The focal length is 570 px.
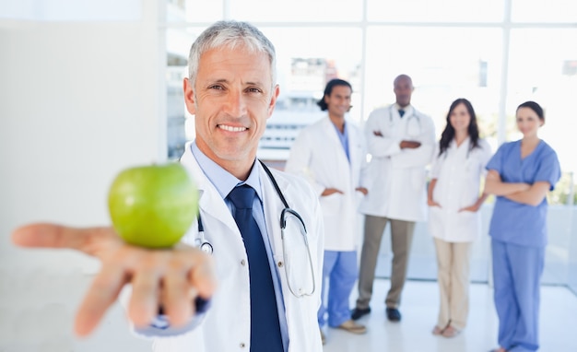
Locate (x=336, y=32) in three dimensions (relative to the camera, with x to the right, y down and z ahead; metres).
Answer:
(0.39, -1.16, 4.64)

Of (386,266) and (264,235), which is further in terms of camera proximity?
(386,266)

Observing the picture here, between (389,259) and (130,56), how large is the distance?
2751 mm

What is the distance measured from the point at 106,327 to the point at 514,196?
8.33 ft

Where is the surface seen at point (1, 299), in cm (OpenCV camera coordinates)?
(-206, 89, 413)

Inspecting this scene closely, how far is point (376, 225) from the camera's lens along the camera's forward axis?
3873 millimetres

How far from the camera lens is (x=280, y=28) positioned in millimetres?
4695

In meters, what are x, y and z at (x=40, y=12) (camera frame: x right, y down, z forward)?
(-2.07, -1.36, 4.78)

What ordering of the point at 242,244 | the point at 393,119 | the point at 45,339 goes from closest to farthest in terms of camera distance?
the point at 242,244 → the point at 45,339 → the point at 393,119

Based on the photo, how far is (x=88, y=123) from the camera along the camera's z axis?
15.7 ft

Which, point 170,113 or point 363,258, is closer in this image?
point 363,258

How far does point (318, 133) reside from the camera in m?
3.47

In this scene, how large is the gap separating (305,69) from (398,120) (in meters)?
1.18

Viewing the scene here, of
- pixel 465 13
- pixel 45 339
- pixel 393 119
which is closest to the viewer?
pixel 45 339

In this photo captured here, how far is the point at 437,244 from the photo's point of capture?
140 inches

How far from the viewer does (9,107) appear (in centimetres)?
480

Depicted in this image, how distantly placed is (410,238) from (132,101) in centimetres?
252

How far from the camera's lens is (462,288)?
349 centimetres

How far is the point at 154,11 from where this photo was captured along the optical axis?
477 centimetres

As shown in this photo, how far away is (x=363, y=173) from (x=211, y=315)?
2.69 metres

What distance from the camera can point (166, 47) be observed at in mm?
4891

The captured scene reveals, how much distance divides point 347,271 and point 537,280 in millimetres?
1075

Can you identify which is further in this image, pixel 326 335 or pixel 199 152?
pixel 326 335
